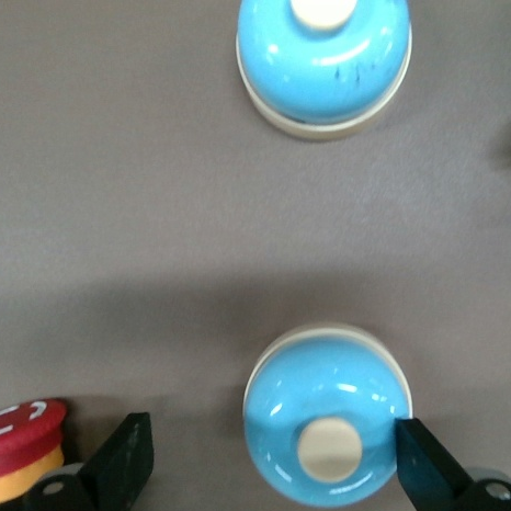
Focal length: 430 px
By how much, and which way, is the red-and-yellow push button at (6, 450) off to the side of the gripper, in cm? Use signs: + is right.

-9.1

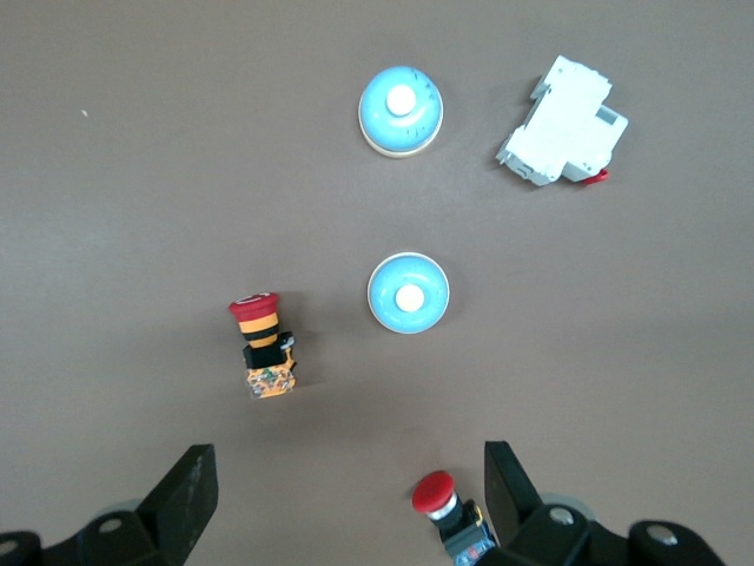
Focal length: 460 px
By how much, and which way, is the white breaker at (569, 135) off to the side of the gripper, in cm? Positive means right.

14.6

